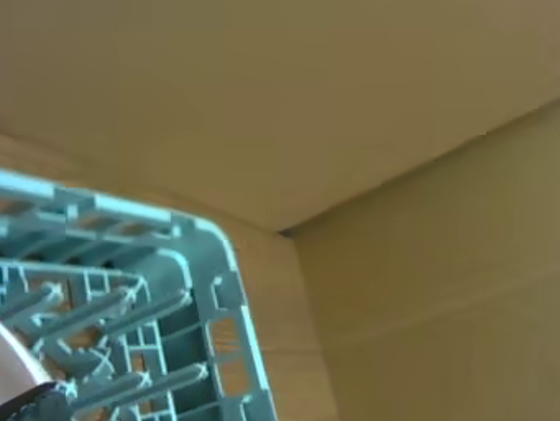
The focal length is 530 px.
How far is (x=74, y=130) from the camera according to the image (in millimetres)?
452

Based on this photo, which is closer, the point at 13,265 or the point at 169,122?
the point at 13,265

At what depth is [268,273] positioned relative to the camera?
66.9 cm

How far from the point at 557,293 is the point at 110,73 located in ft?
1.644

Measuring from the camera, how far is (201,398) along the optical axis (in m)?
0.390

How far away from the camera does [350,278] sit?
71.9 cm

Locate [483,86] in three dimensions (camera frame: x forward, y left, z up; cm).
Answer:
(51.5, -20.3, 12.3)

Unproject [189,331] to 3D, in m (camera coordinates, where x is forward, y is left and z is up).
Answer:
(0.409, 0.067, -0.091)

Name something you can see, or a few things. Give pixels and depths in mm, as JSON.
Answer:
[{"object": "cardboard wall", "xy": [493, 138], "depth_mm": 638}]

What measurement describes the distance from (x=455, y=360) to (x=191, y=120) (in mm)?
412

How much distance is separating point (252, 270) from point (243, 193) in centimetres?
9.5

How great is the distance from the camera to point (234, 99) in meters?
0.460

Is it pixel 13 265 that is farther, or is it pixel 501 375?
pixel 501 375

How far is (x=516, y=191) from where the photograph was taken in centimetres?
61.2

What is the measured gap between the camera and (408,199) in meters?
0.691

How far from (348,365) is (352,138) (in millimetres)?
313

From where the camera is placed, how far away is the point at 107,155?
0.495 meters

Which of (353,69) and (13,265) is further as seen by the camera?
(353,69)
